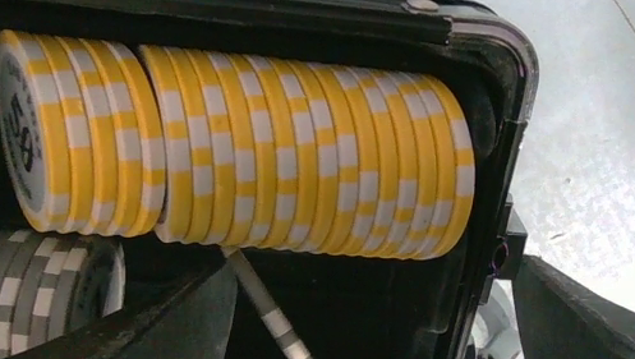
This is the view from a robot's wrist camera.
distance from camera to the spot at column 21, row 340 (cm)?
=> about 11.6 centimeters
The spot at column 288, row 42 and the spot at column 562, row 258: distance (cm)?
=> about 11.1 centimeters
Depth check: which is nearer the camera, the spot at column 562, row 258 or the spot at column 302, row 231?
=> the spot at column 302, row 231
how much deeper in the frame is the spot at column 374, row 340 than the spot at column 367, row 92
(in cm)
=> about 4.9 centimeters
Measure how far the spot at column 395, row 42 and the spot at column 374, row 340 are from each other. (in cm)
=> about 8.6 centimeters
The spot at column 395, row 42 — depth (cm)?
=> about 10.0 centimeters
